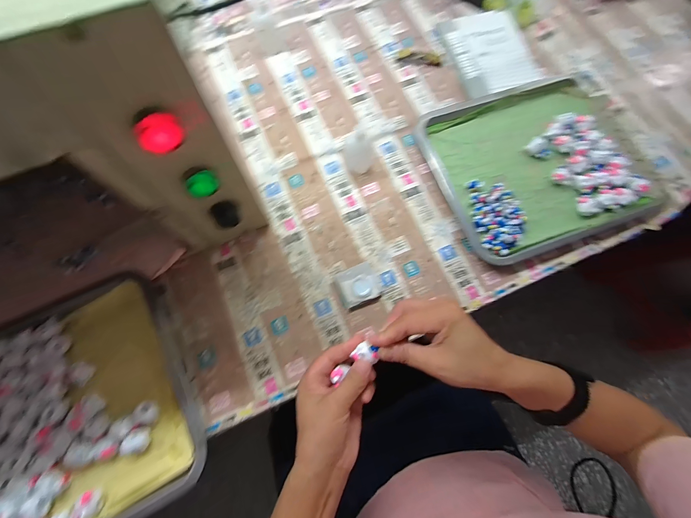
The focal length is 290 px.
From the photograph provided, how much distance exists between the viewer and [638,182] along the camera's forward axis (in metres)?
0.423

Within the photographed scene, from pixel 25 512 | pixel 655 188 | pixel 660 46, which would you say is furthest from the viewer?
pixel 660 46

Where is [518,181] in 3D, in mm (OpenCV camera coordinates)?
(265, -119, 446)

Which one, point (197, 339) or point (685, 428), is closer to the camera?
point (197, 339)

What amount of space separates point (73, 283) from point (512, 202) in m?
0.599

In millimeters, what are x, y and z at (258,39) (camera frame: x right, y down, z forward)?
(-151, -380, 506)

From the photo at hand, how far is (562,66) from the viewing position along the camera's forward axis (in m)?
0.520

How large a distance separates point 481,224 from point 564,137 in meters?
0.206

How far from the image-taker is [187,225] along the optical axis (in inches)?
13.31

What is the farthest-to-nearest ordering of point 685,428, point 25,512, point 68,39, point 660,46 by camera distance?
1. point 685,428
2. point 660,46
3. point 25,512
4. point 68,39

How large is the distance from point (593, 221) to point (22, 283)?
35.17 inches

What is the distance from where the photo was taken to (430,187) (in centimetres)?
44.2

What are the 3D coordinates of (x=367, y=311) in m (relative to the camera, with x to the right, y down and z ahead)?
(0.029, 0.069, 0.386)

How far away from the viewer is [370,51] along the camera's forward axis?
523mm

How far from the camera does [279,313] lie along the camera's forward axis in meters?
0.378

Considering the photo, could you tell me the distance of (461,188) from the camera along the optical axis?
1.467ft

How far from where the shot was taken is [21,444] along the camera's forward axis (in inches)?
12.47

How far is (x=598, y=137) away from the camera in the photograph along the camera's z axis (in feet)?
1.442

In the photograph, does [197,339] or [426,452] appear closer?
[197,339]

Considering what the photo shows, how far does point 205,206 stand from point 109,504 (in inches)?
13.14

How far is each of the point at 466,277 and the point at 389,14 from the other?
19.85 inches

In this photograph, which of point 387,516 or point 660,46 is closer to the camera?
point 387,516

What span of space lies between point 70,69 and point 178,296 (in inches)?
11.04
